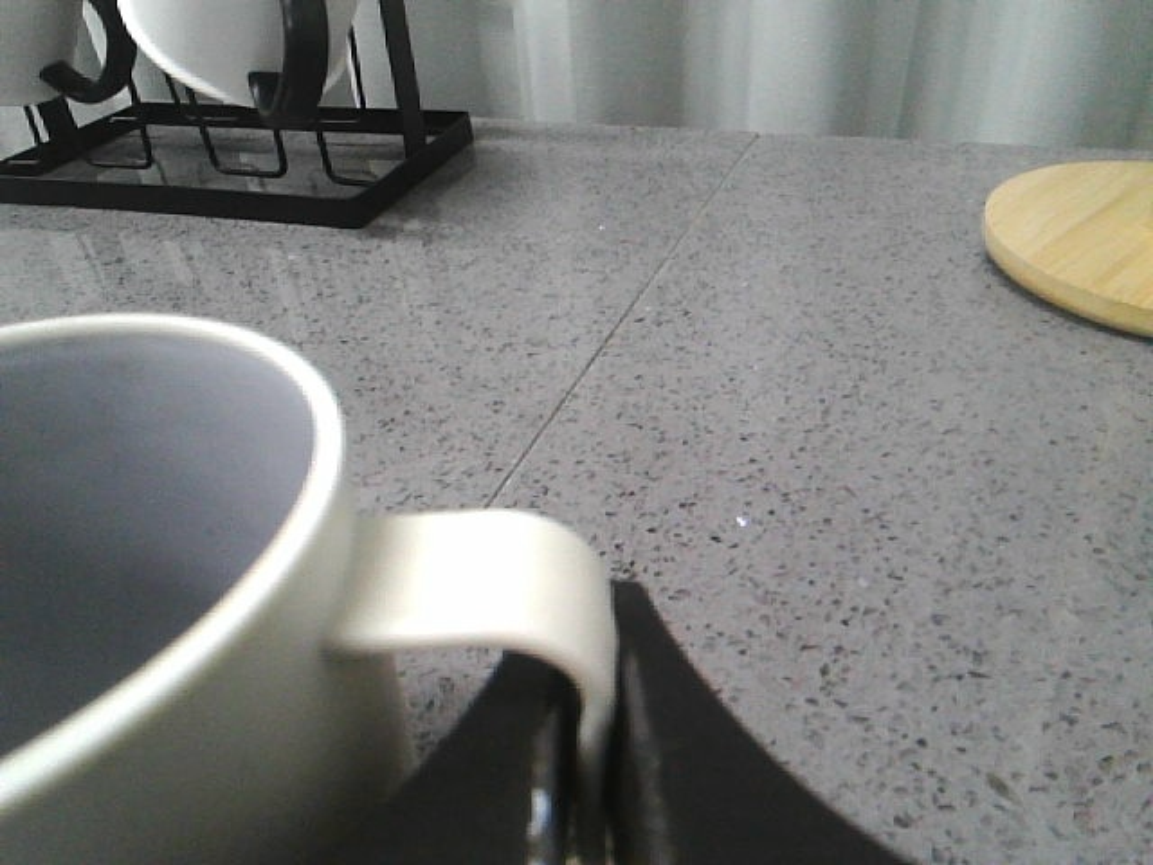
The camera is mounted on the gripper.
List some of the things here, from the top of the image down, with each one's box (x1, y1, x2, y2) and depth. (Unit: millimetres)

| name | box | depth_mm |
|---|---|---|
| black metal rack | [0, 0, 472, 229] | 485 |
| round wooden board | [984, 160, 1153, 335] | 309 |

